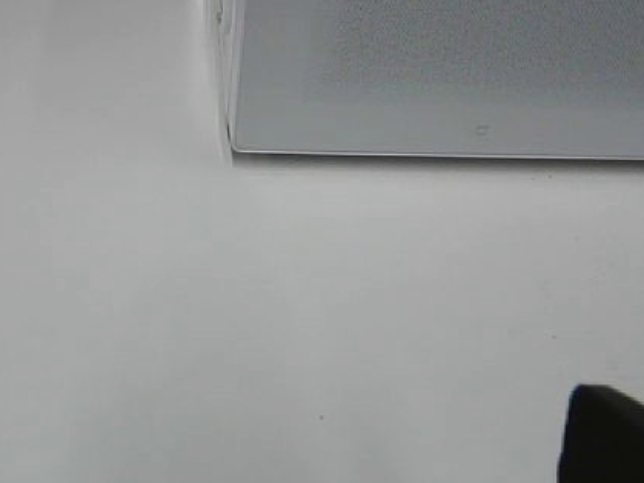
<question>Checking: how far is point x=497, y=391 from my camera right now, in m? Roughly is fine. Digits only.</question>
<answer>0.44</answer>
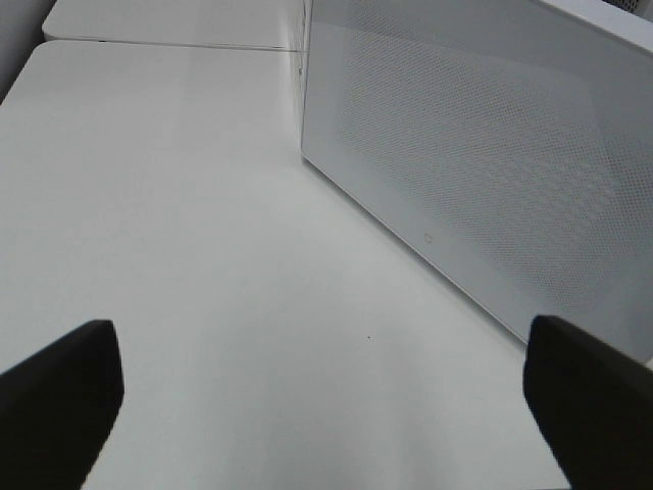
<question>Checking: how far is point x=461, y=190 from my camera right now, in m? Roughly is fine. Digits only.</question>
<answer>0.38</answer>
